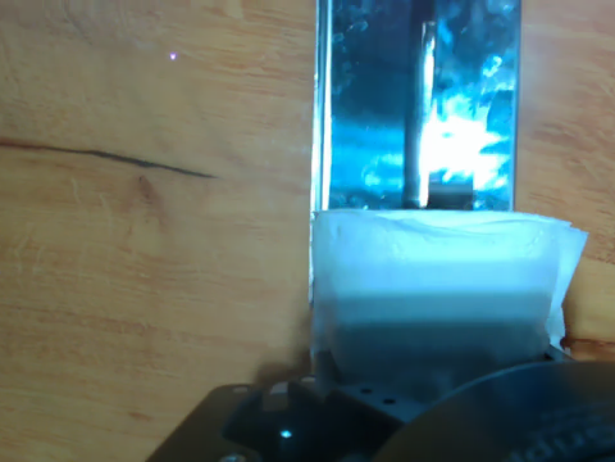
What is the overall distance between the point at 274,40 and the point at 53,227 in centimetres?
15.1

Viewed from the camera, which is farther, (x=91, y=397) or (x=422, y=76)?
(x=91, y=397)

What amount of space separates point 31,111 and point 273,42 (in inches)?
5.15

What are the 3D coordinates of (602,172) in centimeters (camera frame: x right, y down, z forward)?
(14.9, -2.9, 28.7)

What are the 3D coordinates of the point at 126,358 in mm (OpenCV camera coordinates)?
(-94, 66, 307)

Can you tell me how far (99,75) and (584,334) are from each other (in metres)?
0.28

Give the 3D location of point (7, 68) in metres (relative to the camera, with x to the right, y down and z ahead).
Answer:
(-0.156, -0.084, 0.312)

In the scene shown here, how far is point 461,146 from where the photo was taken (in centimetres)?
28.7

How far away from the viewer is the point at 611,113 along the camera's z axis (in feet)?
0.94

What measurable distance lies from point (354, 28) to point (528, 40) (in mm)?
89

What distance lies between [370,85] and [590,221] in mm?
130

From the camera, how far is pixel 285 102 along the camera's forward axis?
300 mm

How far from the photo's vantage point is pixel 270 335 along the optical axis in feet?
0.98

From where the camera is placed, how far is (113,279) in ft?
1.01

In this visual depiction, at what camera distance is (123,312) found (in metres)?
0.31

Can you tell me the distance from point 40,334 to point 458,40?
26.1cm

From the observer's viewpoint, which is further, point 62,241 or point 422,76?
point 62,241

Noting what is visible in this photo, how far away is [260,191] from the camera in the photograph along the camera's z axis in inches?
11.85

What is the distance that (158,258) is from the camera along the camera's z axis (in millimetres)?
305

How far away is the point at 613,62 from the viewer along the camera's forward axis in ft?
0.94
